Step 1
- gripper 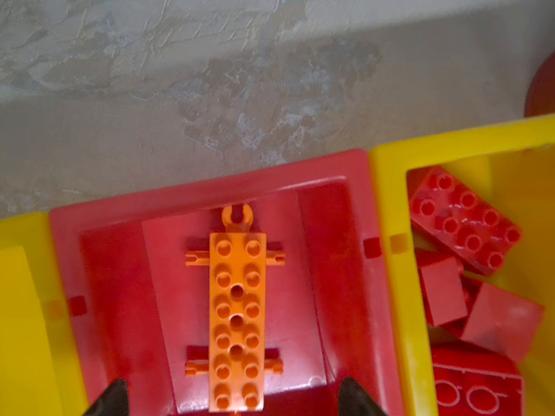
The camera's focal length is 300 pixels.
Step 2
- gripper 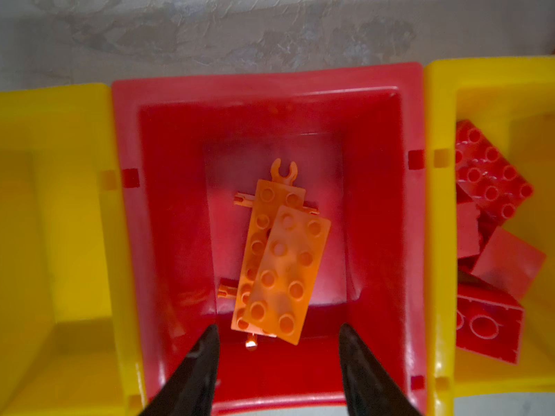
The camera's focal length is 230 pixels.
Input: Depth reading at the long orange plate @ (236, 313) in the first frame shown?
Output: 16.3 centimeters.
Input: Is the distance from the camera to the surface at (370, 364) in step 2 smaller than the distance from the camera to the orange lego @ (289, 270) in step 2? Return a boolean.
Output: True
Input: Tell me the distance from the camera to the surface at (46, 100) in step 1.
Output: 16.8 centimeters.
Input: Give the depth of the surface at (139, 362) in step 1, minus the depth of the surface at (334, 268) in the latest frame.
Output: -3.6 centimeters.
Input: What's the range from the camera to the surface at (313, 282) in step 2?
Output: 13.7 centimeters.
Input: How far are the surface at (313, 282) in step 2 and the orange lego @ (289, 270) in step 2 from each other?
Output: 1.5 centimeters.
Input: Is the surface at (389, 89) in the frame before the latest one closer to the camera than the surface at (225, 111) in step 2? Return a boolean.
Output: False
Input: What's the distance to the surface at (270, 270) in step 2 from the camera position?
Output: 13.8 centimeters.
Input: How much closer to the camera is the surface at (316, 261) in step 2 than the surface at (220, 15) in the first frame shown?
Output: 4.9 centimeters.
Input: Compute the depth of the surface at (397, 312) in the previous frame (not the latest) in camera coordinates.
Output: 12.3 centimeters.
